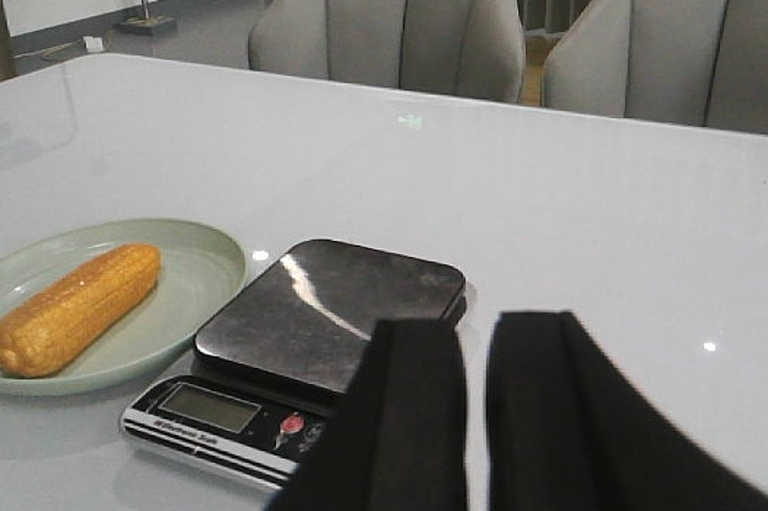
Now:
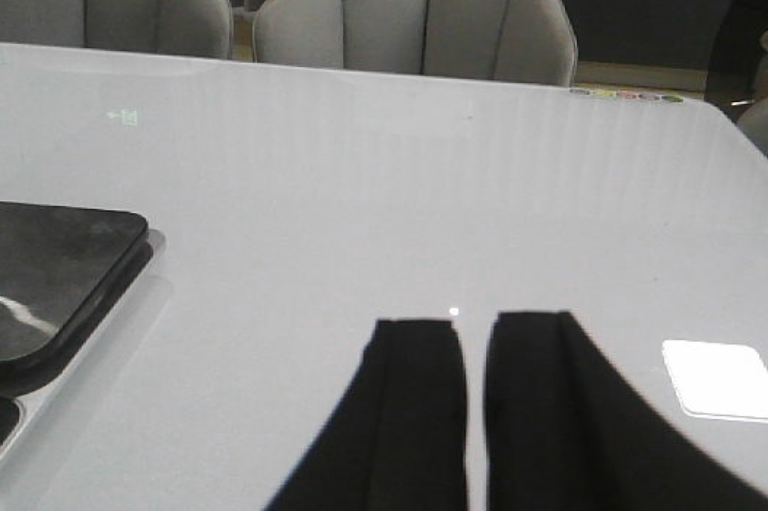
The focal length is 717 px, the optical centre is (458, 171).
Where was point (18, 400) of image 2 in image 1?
hidden
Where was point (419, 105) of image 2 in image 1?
[708, 163]
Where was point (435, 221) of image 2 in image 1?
[726, 298]
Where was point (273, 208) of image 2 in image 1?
[564, 265]
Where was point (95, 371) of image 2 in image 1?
hidden
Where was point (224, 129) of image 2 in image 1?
[519, 178]
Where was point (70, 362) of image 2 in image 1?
hidden
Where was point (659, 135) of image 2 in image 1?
out of view
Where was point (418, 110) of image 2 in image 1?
[707, 168]
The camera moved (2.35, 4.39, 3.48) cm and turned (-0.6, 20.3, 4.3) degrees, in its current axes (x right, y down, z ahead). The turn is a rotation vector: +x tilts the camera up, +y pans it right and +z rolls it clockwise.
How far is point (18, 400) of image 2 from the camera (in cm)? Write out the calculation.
In image 1: hidden, so can't triangulate
Estimated depth ≈ 32.0 cm
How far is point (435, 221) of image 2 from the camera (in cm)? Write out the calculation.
In image 1: (726, 298)
Lens distortion: small
Without the rotation = (726, 298) rotated by (0.6, -20.3, -4.3) degrees = (468, 272)
Shift in y = 272 - 221 = 51 px
Pixels from centre = 272 - 171 = 101 px
Depth = (focal length × move down - pixels from centre × move ahead) / shift = (717 × 4.39 - 101 × 3.48) / 51 = (3147.63 - 351.48) / 51 = 2796.15 / 51 = 54.8 cm
